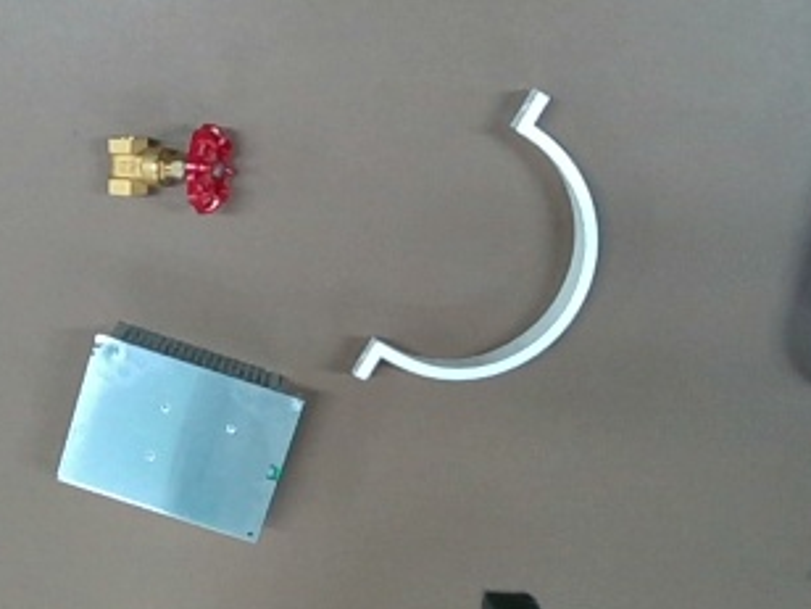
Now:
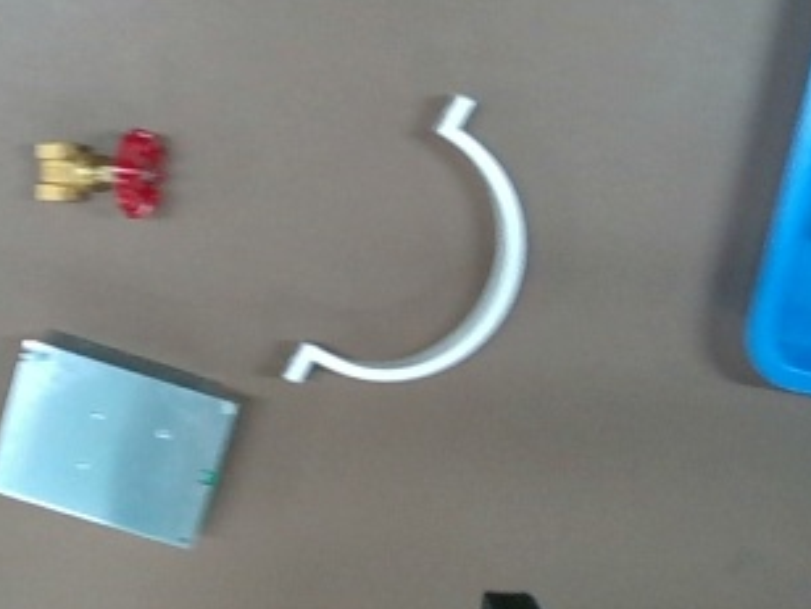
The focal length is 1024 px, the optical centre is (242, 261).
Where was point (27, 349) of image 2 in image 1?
[97, 343]
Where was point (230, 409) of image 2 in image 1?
[296, 405]
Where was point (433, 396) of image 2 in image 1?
[503, 395]
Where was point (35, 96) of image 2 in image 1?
[106, 89]
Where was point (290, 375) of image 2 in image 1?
[359, 372]
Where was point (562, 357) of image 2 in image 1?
[637, 358]
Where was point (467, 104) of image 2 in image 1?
[544, 99]
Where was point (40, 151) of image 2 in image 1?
[112, 146]
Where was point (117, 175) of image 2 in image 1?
[188, 171]
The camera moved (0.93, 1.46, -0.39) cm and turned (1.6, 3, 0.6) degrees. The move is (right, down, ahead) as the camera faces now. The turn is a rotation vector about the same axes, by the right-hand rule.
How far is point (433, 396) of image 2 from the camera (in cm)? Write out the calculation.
Same point in image 1: (503, 395)
Lens distortion: small
With the camera's turn undone = (503, 395) rotated by (-1.6, -3, -0.6) degrees = (449, 420)
Shift in y = 420 - 396 = 24 px
Pixels from centre = 420 - 261 = 159 px
Depth = (focal length * move down - pixels from centre * move ahead) / shift = (1024 * 1.46 - 159 * (-0.39)) / 24 = (1495.04 - (-62.01)) / 24 = 1557.05 / 24 = 64.9 cm
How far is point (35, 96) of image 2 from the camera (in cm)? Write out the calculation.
Same point in image 1: (106, 89)
Lens distortion: small
With the camera's turn undone = (106, 89) rotated by (-1.6, -3, -0.6) degrees = (50, 119)
Shift in y = 119 - 96 = 23 px
Pixels from centre = 119 - 261 = -142 px
Depth = (focal length * move down - pixels from centre * move ahead) / shift = (1024 * 1.46 - (-142) * (-0.39)) / 23 = (1495.04 - 55.38) / 23 = 1439.66 / 23 = 62.6 cm
